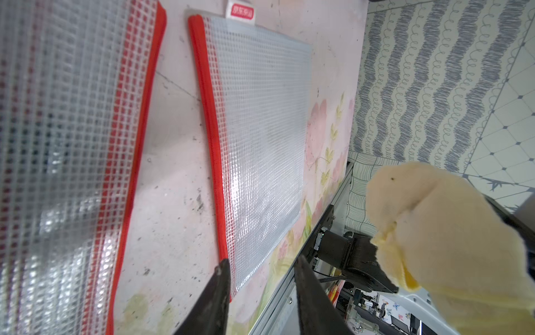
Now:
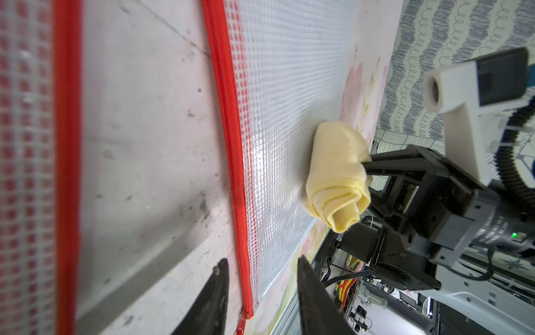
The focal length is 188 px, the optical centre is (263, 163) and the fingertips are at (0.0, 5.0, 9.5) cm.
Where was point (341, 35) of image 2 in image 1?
[301, 81]
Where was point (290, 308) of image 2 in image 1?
[272, 306]
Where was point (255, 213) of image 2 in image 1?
[232, 209]
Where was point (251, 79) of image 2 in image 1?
[228, 117]
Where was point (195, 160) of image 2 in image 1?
[195, 166]
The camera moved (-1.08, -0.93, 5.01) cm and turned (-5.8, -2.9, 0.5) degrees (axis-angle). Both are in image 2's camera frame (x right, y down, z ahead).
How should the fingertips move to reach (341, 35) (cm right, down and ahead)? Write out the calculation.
In image 1: (301, 81)
Lens distortion: small
Corrected for the turn = (301, 81) rotated by (5.8, 2.9, -0.5) degrees = (312, 56)
Parallax in x = 312 - 341 = -29 px
Pixels from centre = 312 - 263 = 49 px
Depth = (focal length * move right - pixels from centre * move ahead) / parallax = (188 * (-1.08) - 49 * 5.01) / (-29) = (-203.04 - 245.49) / (-29) = -448.53 / (-29) = 15.5 cm
Right of the camera ≈ 6.4 cm
Down from the camera ≈ -10.0 cm
From the fingertips = (right, down, depth) - fingertips = (6.4, -10.0, 15.5) - (0.0, 5.0, 9.5) = (6.4, -15.0, 6.0) cm
Would the fingertips close on that exact spot? no
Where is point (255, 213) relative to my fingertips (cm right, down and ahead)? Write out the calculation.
In image 1: (232, 209)
Lens distortion: small
Corrected for the turn = (232, 209) rotated by (5.8, 2.9, -0.5) degrees = (243, 189)
Parallax in y = 189 - 213 = -24 px
Pixels from centre = 189 - 163 = 26 px
Depth = (focal length * move down - pixels from centre * move ahead) / parallax = (188 * (-0.93) - 26 * 5.01) / (-24) = (-174.84 - 130.26) / (-24) = -305.1 / (-24) = 12.7 cm
Right of the camera ≈ -0.5 cm
Down from the camera ≈ 3.2 cm
From the fingertips = (right, down, depth) - fingertips = (-0.5, 3.2, 12.7) - (0.0, 5.0, 9.5) = (-0.5, -1.8, 3.2) cm
Would the fingertips close on that exact spot? no
